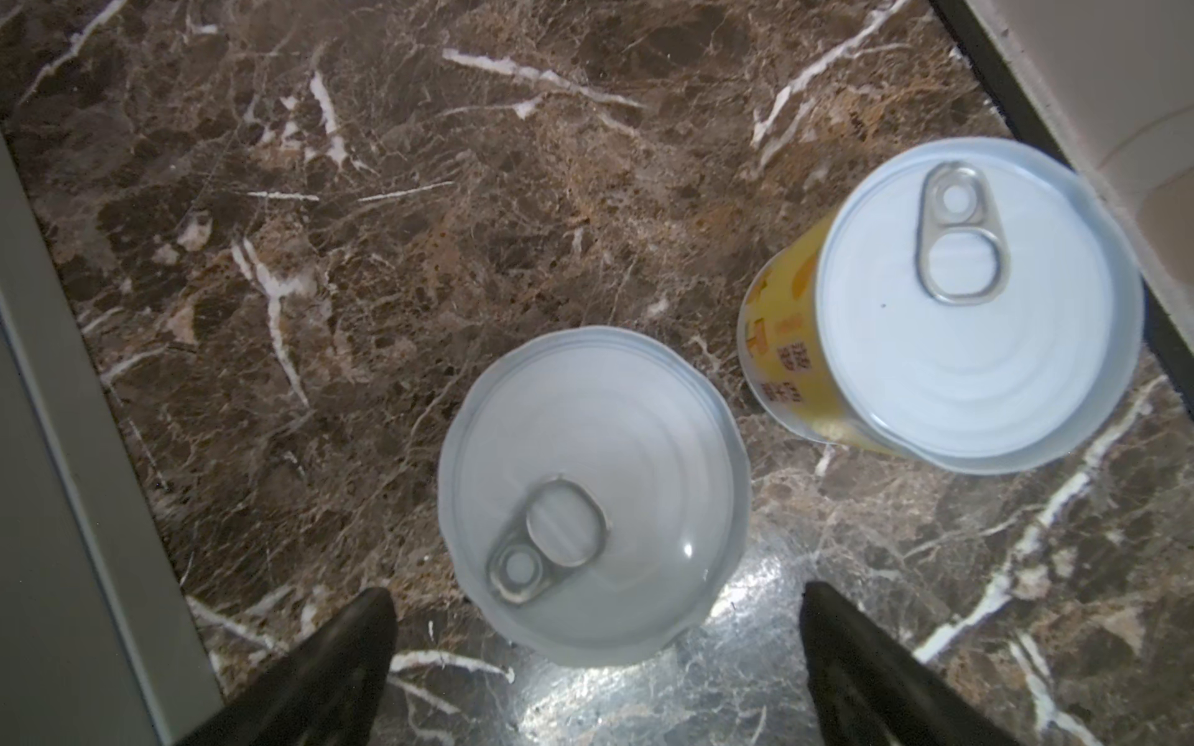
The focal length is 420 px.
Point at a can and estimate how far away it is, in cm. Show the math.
Location: (594, 467)
Opposite edges: (510, 639), (675, 353)
Span in pixels = √((675 − 510)² + (639 − 353)²) = 330 px
Real span ≈ 7.5 cm
Distance = focal length × real span ÷ span in pixels = 420 × 7.5 ÷ 330 = 9.5 cm
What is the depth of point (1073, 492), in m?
0.15
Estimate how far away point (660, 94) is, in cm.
16.8
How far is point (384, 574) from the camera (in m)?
0.16
